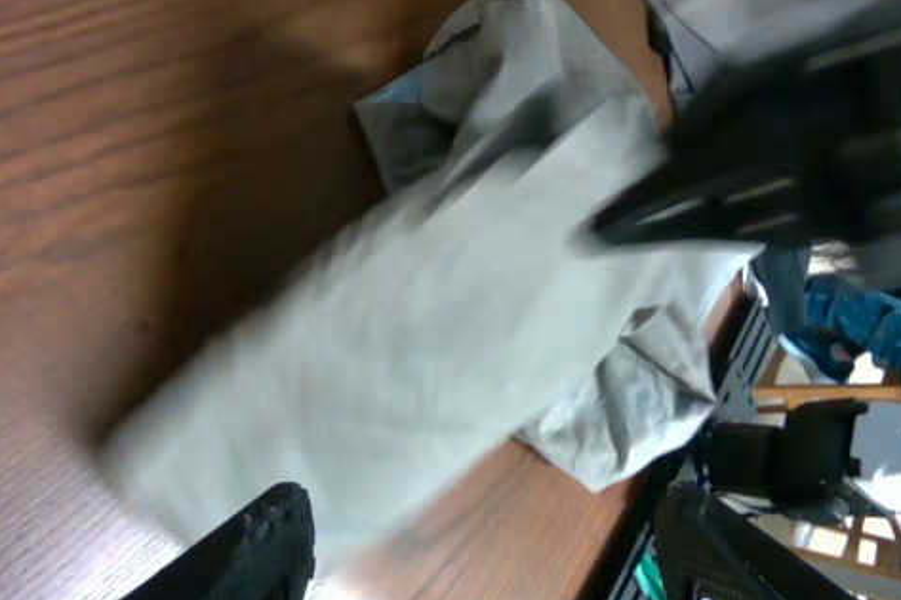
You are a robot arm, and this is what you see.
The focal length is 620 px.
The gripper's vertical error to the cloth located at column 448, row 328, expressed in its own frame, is 4.6 centimetres down.
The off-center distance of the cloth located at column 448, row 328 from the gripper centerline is 1.5 centimetres to the left.
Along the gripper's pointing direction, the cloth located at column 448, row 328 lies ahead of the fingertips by 14.0 centimetres.
